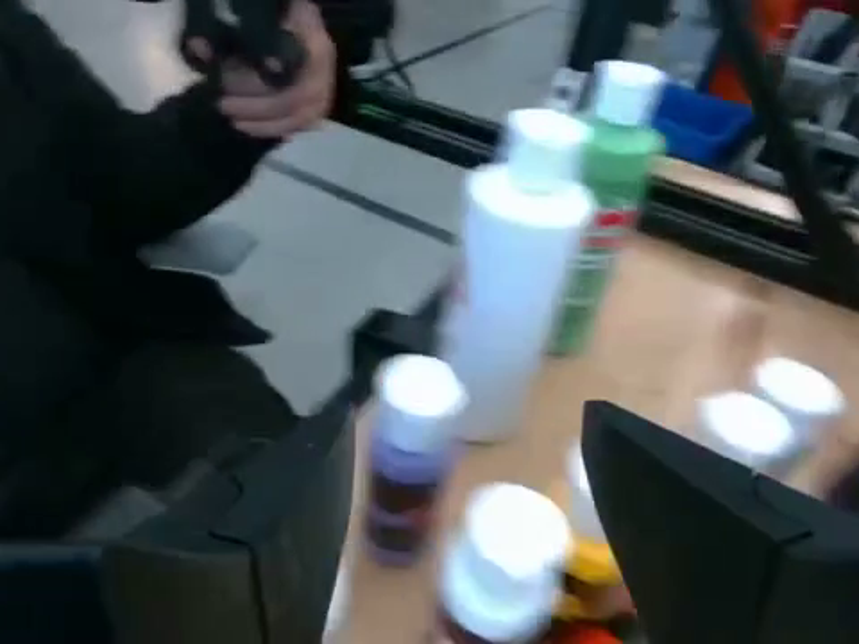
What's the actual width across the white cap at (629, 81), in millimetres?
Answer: Looks like 30 millimetres.
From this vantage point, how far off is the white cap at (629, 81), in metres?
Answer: It's 0.266 metres away.
